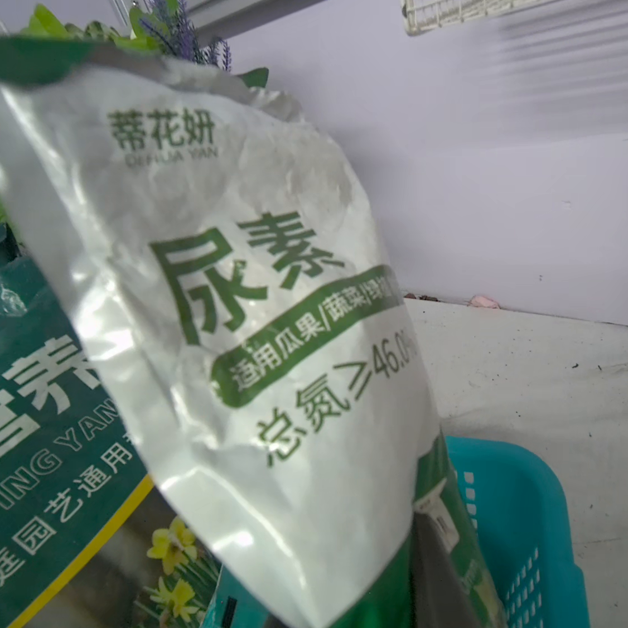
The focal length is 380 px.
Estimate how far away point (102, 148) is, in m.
0.06
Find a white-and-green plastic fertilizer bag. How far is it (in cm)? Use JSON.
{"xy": [192, 213], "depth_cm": 7.0}
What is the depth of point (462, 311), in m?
0.51
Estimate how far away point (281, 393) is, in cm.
6.8
